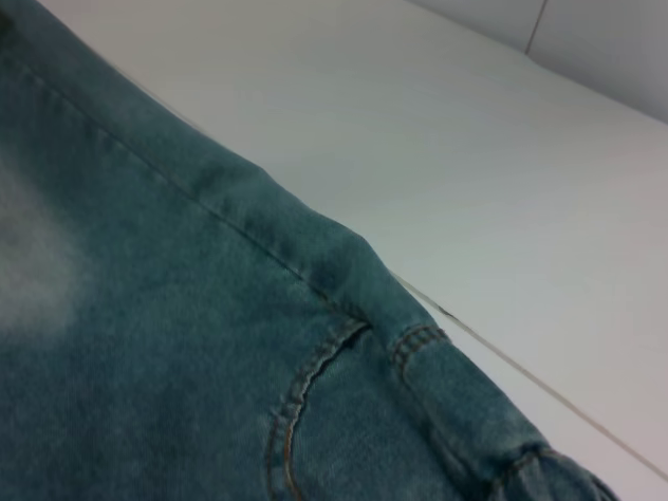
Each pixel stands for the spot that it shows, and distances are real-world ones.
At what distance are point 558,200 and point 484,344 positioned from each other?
235mm

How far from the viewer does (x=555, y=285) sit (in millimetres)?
476

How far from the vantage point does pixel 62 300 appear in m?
0.372

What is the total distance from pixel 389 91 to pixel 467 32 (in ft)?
0.999

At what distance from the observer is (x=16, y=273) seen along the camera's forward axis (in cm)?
38.5

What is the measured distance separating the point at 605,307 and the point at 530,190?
0.160 m

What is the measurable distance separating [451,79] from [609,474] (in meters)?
0.557

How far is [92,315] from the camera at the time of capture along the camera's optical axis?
0.364 m

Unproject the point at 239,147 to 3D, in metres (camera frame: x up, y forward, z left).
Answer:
(0.090, 0.561, 0.082)

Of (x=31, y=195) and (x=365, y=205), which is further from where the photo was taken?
(x=365, y=205)

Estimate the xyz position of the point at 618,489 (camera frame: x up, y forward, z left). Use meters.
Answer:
(-0.125, 0.335, -0.149)

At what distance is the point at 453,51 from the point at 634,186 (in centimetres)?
34.5

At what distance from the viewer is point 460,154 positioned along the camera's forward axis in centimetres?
62.8

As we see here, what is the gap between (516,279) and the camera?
47.4 centimetres

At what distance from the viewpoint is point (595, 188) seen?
2.033 ft

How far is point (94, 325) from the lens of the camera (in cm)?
35.9

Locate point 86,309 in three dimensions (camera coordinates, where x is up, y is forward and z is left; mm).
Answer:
(-33, 368, 140)

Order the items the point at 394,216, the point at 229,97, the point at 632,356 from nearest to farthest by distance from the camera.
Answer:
the point at 632,356 < the point at 394,216 < the point at 229,97

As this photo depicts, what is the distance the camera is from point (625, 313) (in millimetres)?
463

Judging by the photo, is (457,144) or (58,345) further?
(457,144)

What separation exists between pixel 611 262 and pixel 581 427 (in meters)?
0.194

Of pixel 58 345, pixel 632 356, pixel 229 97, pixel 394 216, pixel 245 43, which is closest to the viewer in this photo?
pixel 58 345

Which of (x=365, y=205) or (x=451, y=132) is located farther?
(x=451, y=132)
